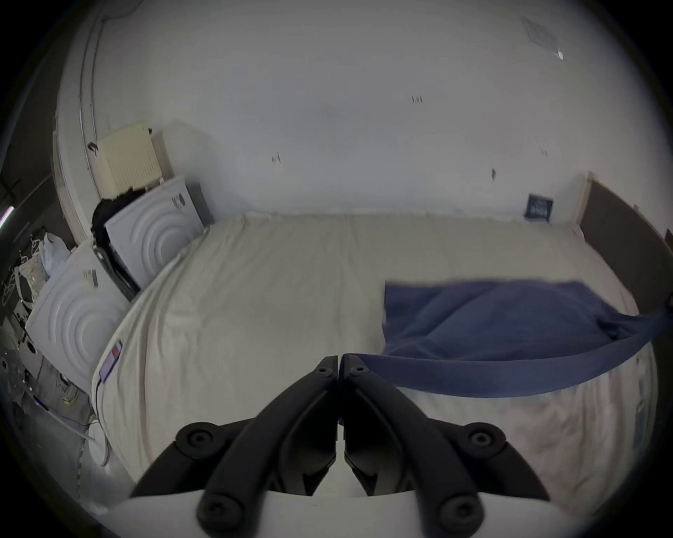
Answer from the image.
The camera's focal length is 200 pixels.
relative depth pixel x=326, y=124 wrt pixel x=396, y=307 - 0.338 meters
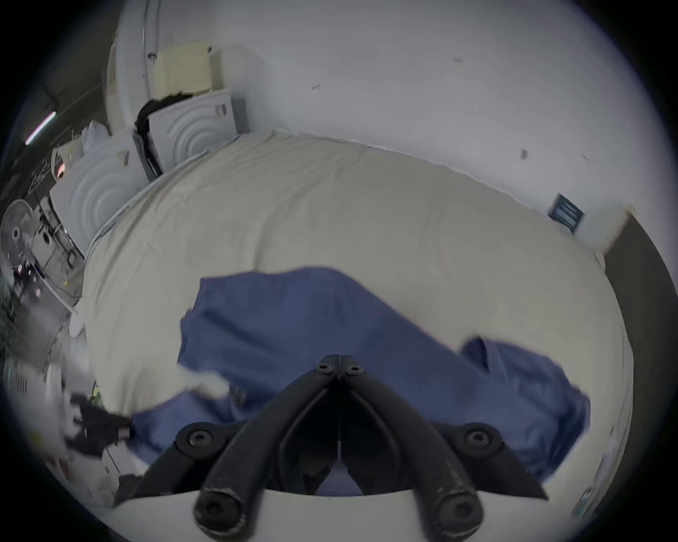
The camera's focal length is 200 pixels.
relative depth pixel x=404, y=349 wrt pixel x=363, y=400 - 0.148 meters
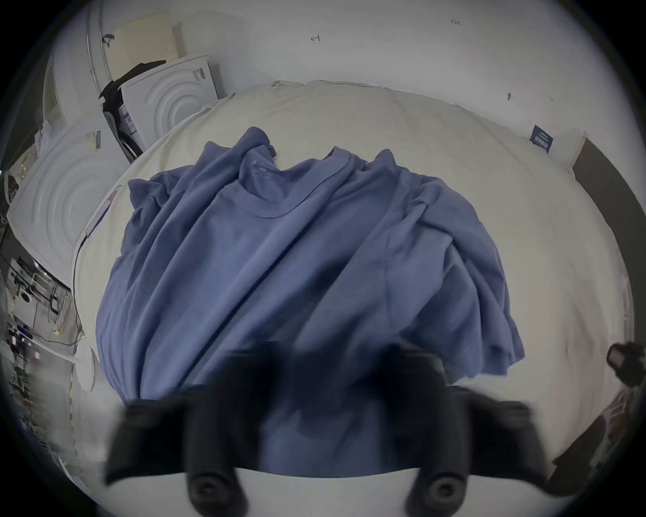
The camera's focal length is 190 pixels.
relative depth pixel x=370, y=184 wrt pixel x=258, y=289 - 0.047 meters
